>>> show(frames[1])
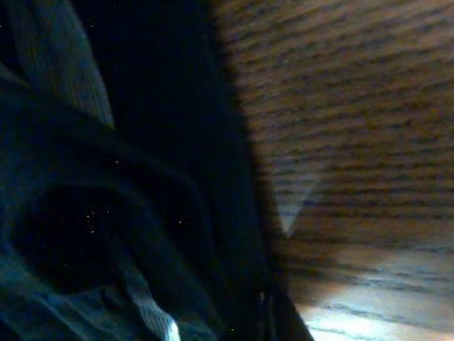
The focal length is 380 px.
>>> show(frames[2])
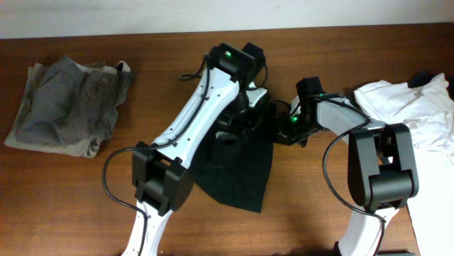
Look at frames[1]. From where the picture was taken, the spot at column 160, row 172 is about 8.1 cm away.
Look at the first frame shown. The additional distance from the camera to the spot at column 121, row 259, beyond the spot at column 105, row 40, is 3.3 cm.
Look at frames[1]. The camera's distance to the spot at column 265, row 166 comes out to 7.3 cm.
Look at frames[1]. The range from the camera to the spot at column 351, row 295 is 8.0 cm.
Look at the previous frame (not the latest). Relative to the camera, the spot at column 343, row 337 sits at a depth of 9.0 cm.
